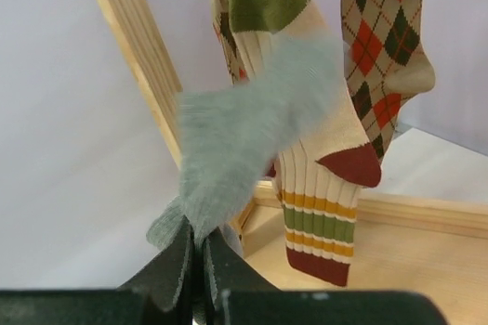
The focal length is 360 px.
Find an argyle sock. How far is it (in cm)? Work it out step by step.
Position in the image: (389, 71)
Edge pixels: (352, 57), (421, 46)
Apparent span = √((421 - 352)² + (57 - 46)²) = 70 px
Physical span ≈ 6.2 cm
Depth = focal length × physical span / apparent span = 360 × 6.2 / 70 = 31.9 cm
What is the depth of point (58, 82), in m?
0.432
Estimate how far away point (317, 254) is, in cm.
38.6
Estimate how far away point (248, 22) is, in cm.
25.4
